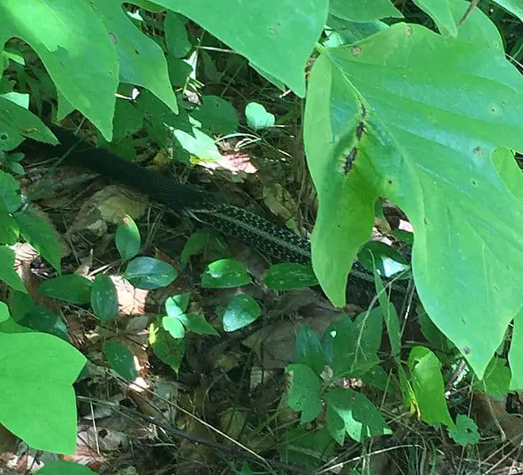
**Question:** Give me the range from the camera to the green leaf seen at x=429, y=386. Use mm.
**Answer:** 770 mm

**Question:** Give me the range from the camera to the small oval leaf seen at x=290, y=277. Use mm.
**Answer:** 886 mm

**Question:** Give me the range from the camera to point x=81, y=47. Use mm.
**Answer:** 535 mm

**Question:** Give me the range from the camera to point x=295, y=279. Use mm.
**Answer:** 884 mm

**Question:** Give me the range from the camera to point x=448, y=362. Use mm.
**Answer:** 891 mm

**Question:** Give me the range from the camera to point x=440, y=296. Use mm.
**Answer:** 535 mm

